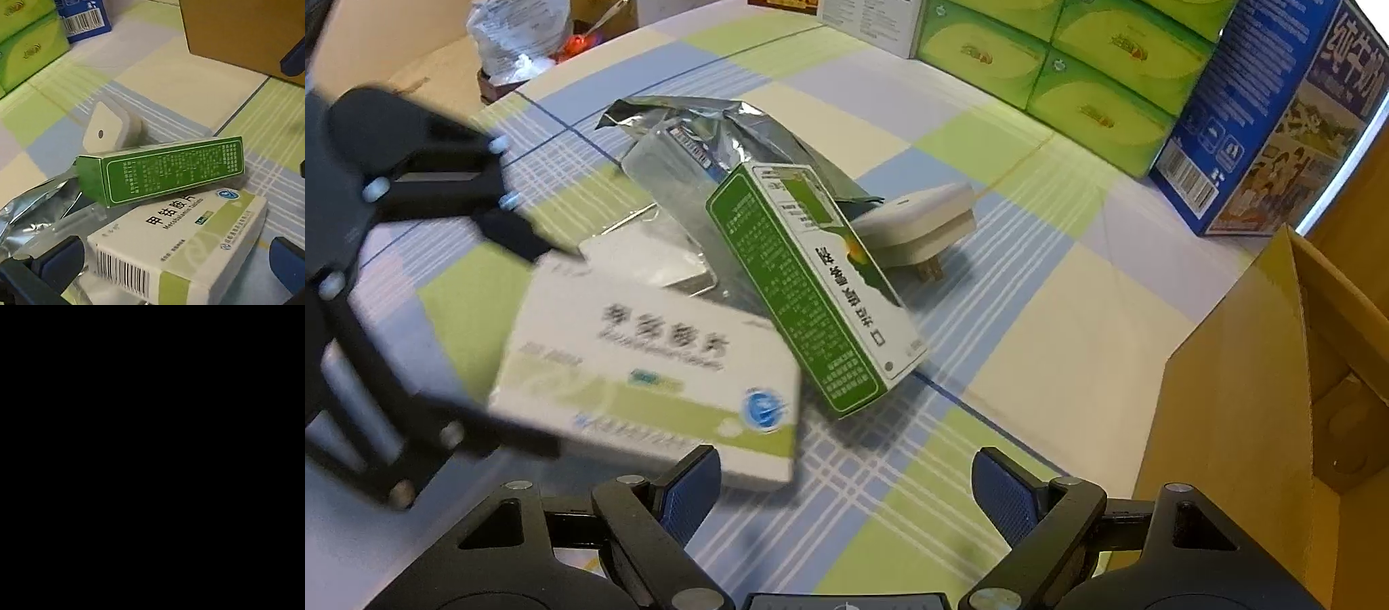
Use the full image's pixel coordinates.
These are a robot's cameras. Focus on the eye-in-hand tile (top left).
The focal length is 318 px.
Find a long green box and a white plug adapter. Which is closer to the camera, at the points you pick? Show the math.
Long green box: at (167, 170), depth: about 20.5 cm
White plug adapter: at (112, 127), depth: about 26.8 cm
Depths: 20.5 < 26.8
Closer to the camera: long green box
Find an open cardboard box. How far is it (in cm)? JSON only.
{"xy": [269, 17], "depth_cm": 29.4}
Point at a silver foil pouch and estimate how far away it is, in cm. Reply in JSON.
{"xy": [31, 216], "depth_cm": 22.3}
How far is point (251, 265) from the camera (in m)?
0.220
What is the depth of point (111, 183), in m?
0.184
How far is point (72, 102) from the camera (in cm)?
38.6
